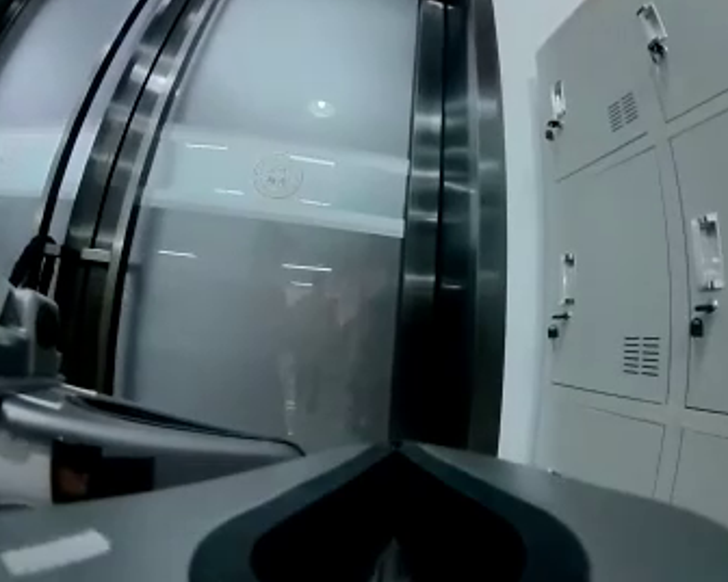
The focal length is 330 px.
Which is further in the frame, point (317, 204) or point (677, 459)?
point (317, 204)

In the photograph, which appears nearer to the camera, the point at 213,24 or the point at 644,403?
the point at 644,403

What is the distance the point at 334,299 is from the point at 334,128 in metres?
0.47

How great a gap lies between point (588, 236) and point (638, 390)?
0.30 meters

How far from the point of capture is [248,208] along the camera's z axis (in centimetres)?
79.7

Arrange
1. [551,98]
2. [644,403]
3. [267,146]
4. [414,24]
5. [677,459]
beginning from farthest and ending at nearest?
[414,24] → [267,146] → [551,98] → [644,403] → [677,459]

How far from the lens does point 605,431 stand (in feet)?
1.45

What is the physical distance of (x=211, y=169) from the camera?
792mm

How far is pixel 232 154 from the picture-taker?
805mm

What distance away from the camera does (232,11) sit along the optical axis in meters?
0.85

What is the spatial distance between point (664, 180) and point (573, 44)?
0.46 metres

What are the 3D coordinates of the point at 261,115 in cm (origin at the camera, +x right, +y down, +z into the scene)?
(-29.2, -47.9, 82.9)

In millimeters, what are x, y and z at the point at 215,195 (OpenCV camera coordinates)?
(-378, -238, 787)

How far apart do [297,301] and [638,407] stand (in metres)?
0.72

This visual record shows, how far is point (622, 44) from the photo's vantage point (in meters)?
0.42

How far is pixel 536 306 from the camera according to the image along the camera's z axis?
0.66m

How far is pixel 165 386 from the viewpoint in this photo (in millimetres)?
725

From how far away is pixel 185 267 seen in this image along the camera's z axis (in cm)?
75.9

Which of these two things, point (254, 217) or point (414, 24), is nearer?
point (254, 217)

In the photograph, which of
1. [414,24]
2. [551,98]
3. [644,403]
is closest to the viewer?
[644,403]

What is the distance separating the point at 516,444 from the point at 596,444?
188 millimetres

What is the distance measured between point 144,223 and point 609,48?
3.715 feet

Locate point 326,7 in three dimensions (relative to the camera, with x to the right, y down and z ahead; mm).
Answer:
(-155, -959, 906)
